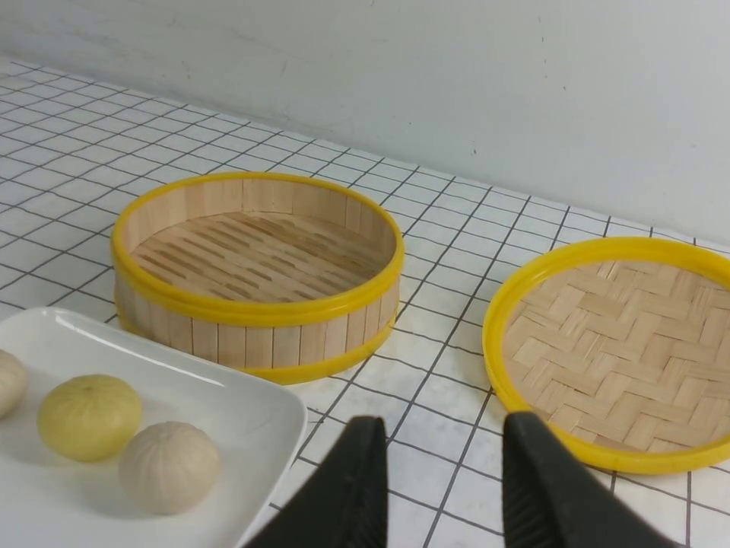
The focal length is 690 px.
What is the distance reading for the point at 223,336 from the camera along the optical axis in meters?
0.475

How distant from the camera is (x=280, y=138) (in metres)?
0.915

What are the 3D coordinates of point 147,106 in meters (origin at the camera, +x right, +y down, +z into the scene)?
(-0.296, -0.229, 0.975)

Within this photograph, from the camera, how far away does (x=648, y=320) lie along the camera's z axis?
0.535 meters

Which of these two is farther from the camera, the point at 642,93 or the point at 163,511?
the point at 642,93

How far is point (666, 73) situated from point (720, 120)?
76 mm

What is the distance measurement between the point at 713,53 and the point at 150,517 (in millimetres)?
660

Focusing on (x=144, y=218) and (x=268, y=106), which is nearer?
(x=144, y=218)

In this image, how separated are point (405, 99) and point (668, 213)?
342 mm

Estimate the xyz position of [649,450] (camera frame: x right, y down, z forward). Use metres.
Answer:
(0.188, 0.117, 0.444)

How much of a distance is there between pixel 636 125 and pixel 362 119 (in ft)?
1.110

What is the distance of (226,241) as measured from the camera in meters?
0.616

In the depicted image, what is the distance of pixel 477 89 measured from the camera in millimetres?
808

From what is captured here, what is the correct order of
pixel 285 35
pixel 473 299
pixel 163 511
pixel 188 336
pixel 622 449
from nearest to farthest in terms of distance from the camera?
pixel 163 511 → pixel 622 449 → pixel 188 336 → pixel 473 299 → pixel 285 35

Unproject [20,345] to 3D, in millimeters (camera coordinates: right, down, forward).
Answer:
(-235, 49, 492)

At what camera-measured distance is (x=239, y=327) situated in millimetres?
468

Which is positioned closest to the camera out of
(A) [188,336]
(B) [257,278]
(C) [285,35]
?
(A) [188,336]

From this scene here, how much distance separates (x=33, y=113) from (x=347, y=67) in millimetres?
403

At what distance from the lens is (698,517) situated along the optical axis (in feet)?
1.371

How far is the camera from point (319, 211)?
2.130 ft

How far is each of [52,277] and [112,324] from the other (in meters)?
0.093

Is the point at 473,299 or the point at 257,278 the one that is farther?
the point at 473,299

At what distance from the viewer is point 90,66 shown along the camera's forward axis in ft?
3.450
